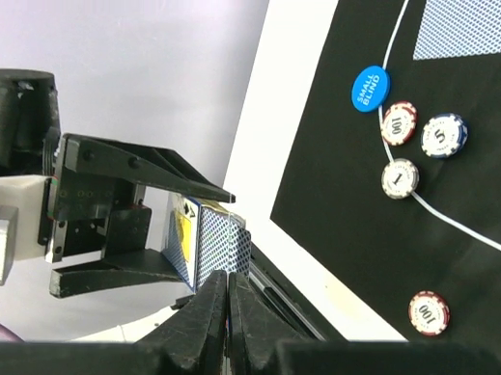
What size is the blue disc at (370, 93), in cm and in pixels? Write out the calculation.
Real size ≈ 5.2 cm
Edge pixels: (370, 66), (370, 111)
Apparent size = 111 − 66 = 45 px
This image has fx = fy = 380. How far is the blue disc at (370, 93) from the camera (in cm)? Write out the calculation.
Depth = focal length × real size / apparent size = 380 × 5.2 / 45 = 43.9 cm
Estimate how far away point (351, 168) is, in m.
0.460
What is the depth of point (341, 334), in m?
0.476
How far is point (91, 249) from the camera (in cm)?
30.9
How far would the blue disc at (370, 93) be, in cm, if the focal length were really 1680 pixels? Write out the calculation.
Depth = focal length × real size / apparent size = 1680 × 5.2 / 45 = 194.1 cm
